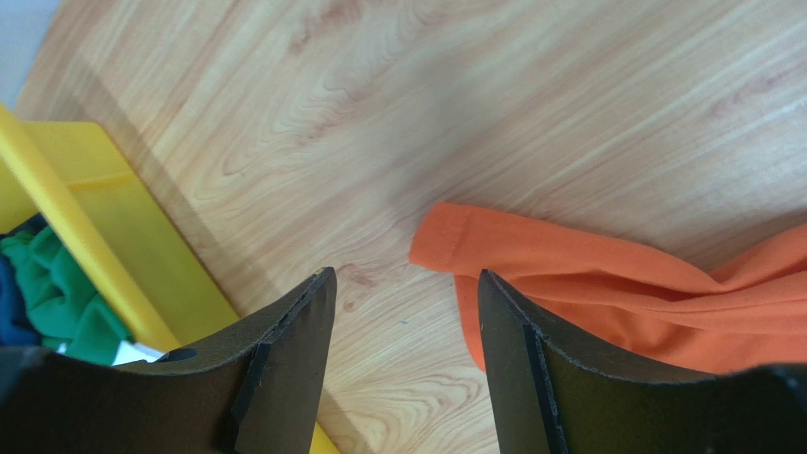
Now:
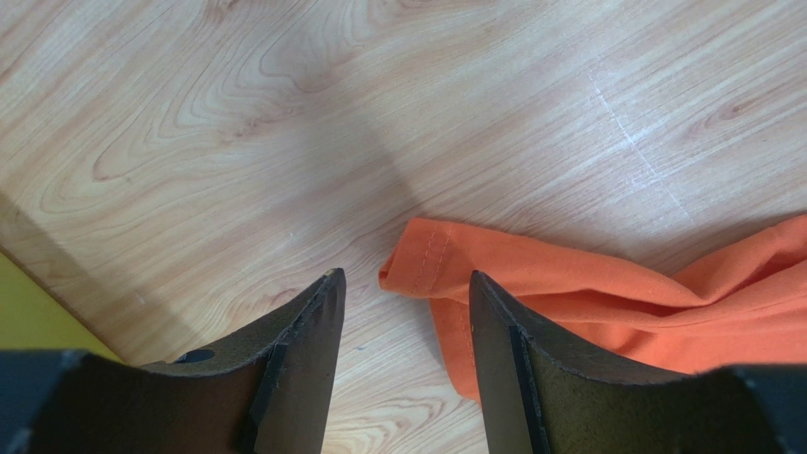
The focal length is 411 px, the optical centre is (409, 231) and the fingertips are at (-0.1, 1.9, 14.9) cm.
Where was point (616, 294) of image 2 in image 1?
[625, 276]
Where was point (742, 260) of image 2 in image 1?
[785, 248]
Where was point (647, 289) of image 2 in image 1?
[658, 272]
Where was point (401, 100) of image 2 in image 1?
[427, 101]
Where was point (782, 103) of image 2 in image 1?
out of view
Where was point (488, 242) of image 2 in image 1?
[506, 224]
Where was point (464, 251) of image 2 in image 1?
[480, 231]
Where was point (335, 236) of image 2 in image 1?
[381, 218]
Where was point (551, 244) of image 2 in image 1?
[568, 228]
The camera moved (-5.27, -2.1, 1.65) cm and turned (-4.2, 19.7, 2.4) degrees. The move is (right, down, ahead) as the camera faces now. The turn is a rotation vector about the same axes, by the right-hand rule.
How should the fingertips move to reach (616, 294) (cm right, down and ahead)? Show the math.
Same point in image 1: (625, 276)
Lens distortion: small
With the camera's turn undone = (625, 276) rotated by (4.2, -19.7, -2.4) degrees = (467, 237)
Disparity in x = 467 − 616 = -149 px
Pixels from centre = 467 − 409 = 58 px
Depth = (focal length × move right − pixels from centre × move ahead) / disparity = (411 × (-5.27) − 58 × 1.65) / (-149) = (-2165.97 − 95.7) / (-149) = -2261.67 / (-149) = 15.2 cm
Right of the camera = (x − centre x) × depth / focal length = (616 − 409) × 15.2 / 411 = 7.7 cm
Down from the camera = (y − centre y) × depth / focal length = (294 − 231) × 15.2 / 411 = 2.3 cm
From the fingertips = (right, down, depth) − fingertips = (7.7, 2.3, 15.2) − (-0.1, 1.9, 14.9) = (7.8, 0.4, 0.3) cm
Would the fingertips close on that exact spot? no
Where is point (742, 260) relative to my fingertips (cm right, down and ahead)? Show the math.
Same point in image 1: (785, 248)
Lens distortion: small
With the camera's turn undone = (785, 248) rotated by (4.2, -19.7, -2.4) degrees = (581, 207)
Disparity in x = 581 − 742 = -161 px
Pixels from centre = 581 − 409 = 172 px
Depth = (focal length × move right − pixels from centre × move ahead) / disparity = (411 × (-5.27) − 172 × 1.65) / (-161) = (-2165.97 − 283.8) / (-161) = -2449.77 / (-161) = 15.2 cm
Right of the camera ≈ 12.5 cm
Down from the camera ≈ 1.1 cm
From the fingertips = (right, down, depth) − fingertips = (12.5, 1.1, 15.2) − (-0.1, 1.9, 14.9) = (12.6, -0.8, 0.3) cm
Would the fingertips close on that exact spot? no
